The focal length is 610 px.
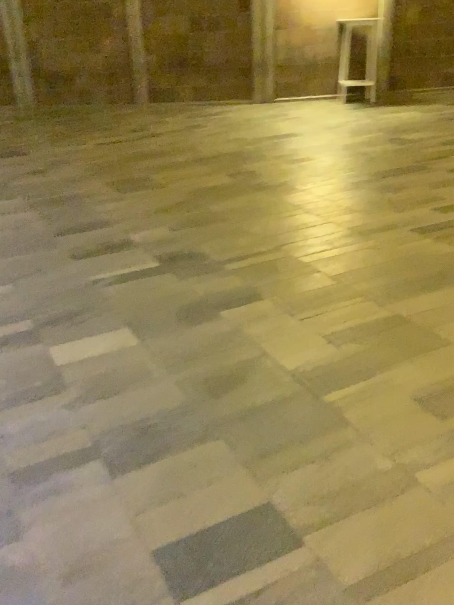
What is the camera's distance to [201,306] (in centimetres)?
323

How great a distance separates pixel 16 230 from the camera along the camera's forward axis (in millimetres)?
4522

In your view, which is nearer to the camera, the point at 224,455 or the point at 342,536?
the point at 342,536

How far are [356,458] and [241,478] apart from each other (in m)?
0.40

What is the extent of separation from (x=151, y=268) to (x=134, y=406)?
1451 millimetres

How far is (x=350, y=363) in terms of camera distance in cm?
265

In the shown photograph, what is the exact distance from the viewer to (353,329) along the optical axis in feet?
9.63

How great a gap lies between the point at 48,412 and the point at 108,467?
0.45 metres

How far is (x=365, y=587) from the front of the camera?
5.26ft

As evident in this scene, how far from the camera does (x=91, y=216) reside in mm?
4764

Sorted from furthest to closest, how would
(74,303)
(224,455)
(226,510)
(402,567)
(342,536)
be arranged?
(74,303)
(224,455)
(226,510)
(342,536)
(402,567)

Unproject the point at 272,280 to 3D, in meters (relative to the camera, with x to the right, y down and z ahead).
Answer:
(0.26, -0.13, 3.51)

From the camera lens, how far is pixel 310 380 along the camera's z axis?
8.37 feet

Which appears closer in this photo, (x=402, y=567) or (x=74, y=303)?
(x=402, y=567)

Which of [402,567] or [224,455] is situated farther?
[224,455]

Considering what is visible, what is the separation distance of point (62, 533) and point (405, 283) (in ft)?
7.53

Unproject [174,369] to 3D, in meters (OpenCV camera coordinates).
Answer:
(-0.23, 0.29, 2.67)

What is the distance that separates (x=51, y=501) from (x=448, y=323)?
1.98m

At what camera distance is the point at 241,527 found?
1.82 metres

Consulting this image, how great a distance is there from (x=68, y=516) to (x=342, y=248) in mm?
2577

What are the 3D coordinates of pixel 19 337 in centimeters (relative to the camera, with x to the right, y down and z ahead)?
(-100, 17, 297)

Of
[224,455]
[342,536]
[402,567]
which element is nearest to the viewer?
[402,567]

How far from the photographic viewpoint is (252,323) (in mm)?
3041
